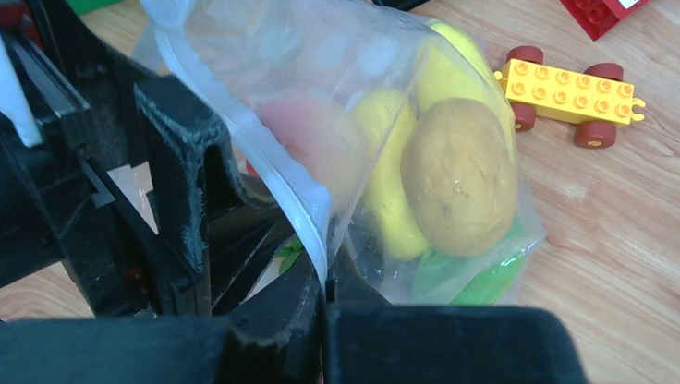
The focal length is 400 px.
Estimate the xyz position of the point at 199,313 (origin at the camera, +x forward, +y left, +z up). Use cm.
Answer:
(11.8, 4.2, -3.7)

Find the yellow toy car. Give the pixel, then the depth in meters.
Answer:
(571, 96), 0.292 meters

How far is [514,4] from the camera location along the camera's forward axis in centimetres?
33.4

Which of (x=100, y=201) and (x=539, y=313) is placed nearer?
(x=539, y=313)

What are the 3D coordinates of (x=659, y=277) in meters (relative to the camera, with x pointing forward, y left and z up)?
(0.301, -0.248, -0.066)

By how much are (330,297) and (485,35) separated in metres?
0.309

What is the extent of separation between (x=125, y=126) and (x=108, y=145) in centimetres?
1.1

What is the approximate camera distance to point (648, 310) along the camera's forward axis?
0.297m

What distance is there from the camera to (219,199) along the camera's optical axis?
105 mm

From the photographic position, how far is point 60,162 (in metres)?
0.086

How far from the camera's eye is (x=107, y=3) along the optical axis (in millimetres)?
320

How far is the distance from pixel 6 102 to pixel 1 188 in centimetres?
2.8

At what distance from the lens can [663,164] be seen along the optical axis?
12.40 inches

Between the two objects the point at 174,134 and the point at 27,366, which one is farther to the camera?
the point at 174,134

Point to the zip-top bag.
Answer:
(345,101)

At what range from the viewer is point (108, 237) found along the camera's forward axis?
4.51 inches

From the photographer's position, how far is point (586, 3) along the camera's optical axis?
1.045ft

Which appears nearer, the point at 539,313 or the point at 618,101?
the point at 539,313

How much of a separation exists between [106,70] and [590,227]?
33.3 centimetres
